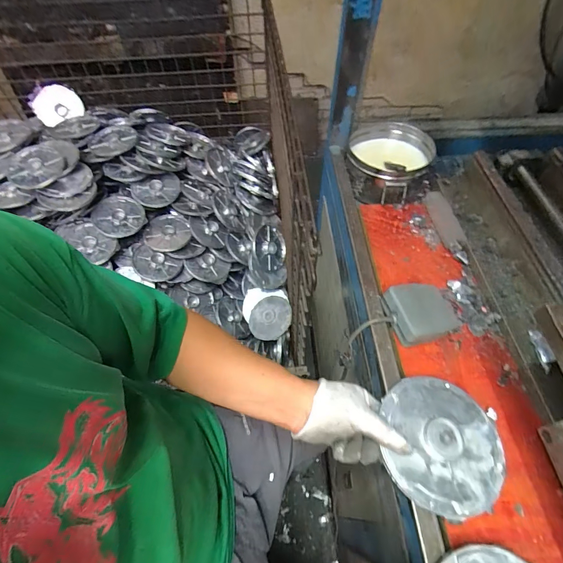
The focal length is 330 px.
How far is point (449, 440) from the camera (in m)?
0.360
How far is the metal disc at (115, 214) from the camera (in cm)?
94.4
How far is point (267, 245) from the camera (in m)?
0.990
